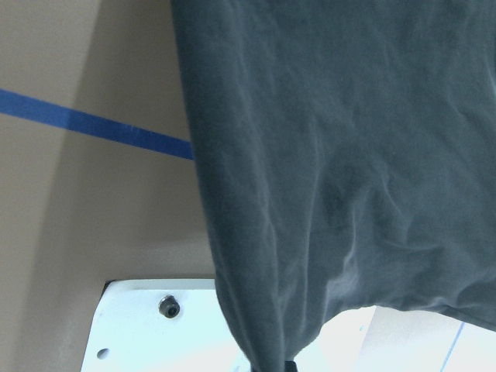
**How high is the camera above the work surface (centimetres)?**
The camera is at 19.2 cm.

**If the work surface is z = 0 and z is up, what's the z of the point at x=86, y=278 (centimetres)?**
It's 0.0 cm up.

